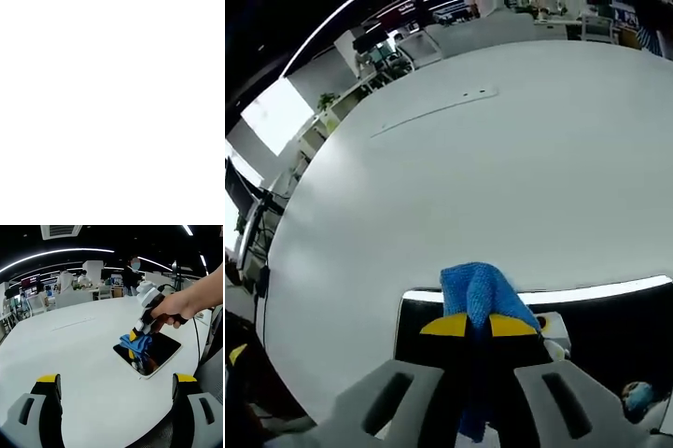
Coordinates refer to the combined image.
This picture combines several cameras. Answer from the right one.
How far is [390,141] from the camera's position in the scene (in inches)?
13.31

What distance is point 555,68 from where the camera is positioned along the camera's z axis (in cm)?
29.1

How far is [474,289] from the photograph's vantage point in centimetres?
11.0

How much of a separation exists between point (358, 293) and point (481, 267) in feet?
0.49

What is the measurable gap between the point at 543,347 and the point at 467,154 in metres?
0.21

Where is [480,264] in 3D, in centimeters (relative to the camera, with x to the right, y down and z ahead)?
(2.0, 2.5, 12.2)

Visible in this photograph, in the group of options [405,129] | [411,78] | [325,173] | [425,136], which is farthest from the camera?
[411,78]

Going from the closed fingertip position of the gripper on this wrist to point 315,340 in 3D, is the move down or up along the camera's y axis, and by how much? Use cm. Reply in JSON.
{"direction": "down", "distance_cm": 9.9}

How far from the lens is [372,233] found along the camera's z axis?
0.23 m

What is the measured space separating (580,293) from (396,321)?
15.3cm

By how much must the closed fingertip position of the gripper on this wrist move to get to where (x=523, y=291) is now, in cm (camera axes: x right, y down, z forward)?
(3.0, -0.9, 0.2)

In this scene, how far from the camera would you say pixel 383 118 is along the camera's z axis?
43.5cm

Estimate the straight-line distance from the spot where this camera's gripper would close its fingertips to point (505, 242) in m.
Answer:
0.06

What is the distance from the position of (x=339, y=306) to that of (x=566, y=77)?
54.1 cm

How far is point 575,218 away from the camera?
0.14m

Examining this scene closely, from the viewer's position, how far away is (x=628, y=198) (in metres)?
0.12

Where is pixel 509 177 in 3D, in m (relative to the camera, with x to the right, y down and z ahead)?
(0.059, -0.046, 0.184)

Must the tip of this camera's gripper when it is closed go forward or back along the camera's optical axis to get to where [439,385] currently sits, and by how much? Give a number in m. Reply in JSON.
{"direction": "back", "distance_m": 0.075}

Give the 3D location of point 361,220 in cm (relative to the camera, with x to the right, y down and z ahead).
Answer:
(-12.0, -0.6, 25.1)

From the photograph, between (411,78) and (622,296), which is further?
(411,78)

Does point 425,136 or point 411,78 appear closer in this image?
point 425,136

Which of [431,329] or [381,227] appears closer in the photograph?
[431,329]

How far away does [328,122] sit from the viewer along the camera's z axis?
2454mm

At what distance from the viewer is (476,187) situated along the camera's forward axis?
19.6 centimetres

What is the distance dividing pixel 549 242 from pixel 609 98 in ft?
0.96

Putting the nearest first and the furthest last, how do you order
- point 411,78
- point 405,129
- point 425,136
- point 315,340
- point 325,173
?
point 315,340 → point 425,136 → point 405,129 → point 325,173 → point 411,78

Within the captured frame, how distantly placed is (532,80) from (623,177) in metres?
0.28
